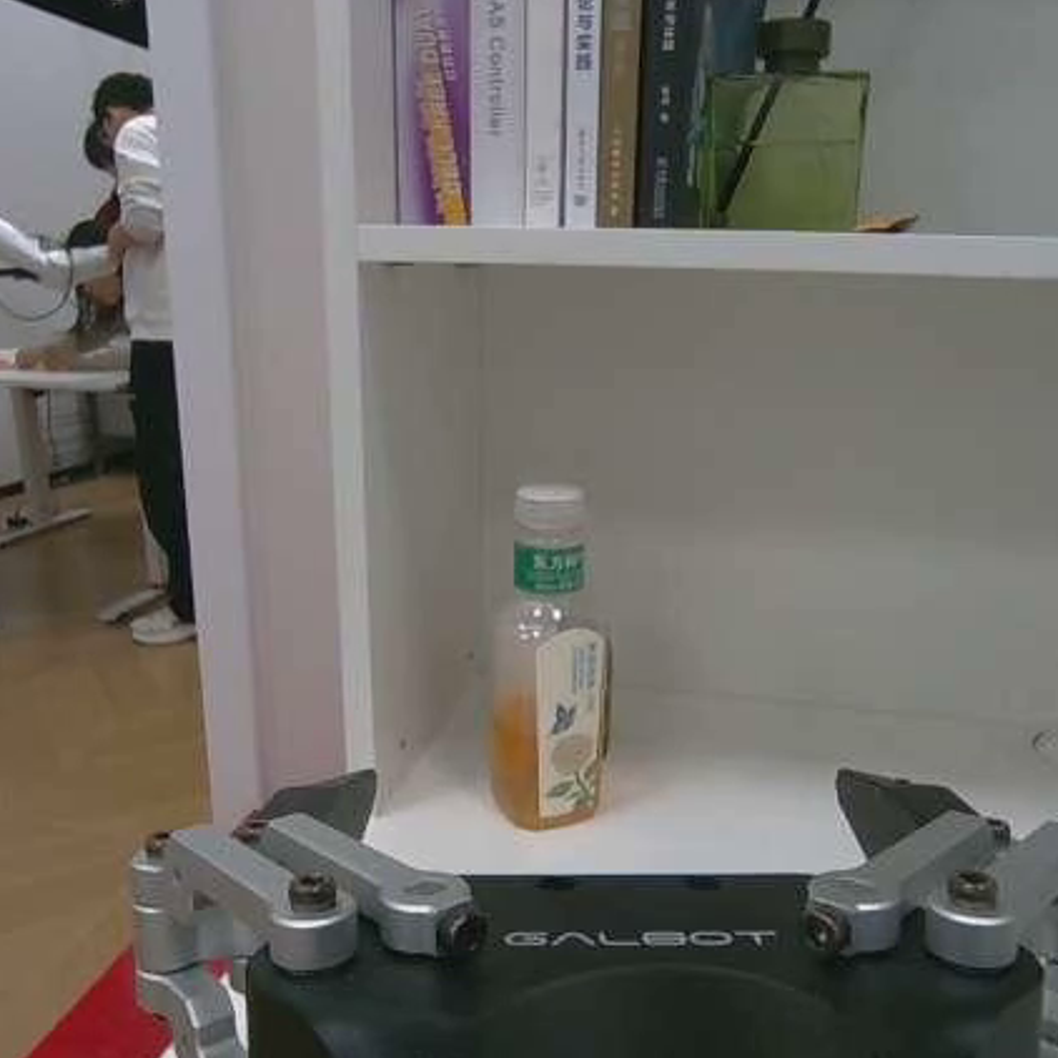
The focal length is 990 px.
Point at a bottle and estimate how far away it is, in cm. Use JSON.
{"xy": [550, 655], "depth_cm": 56.1}
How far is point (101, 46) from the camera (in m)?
4.719
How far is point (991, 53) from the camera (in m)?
0.632
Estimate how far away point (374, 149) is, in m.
0.520
